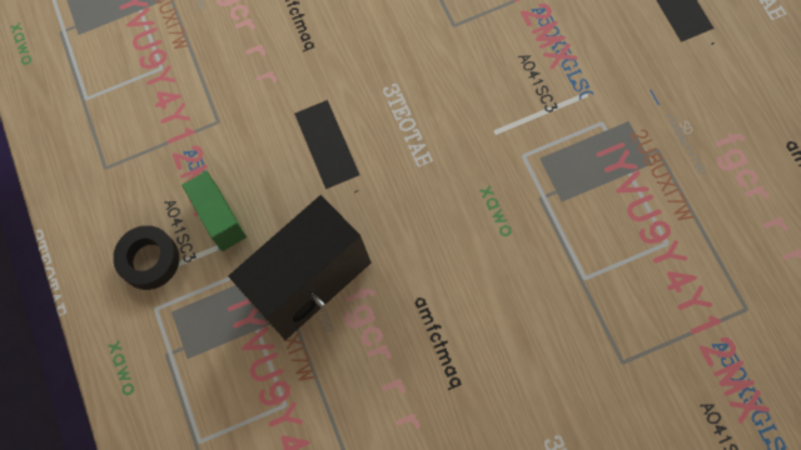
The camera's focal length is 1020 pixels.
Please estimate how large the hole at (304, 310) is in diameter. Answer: 1.1 in
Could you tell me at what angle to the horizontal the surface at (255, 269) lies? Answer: 0 degrees
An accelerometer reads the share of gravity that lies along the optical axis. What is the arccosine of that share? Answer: 21 degrees
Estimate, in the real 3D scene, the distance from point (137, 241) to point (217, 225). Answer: 3.4 in
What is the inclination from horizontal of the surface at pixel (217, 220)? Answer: 0 degrees
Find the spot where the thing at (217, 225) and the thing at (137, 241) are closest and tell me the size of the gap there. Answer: 1.4 in
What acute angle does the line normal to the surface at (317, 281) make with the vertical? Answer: 89 degrees
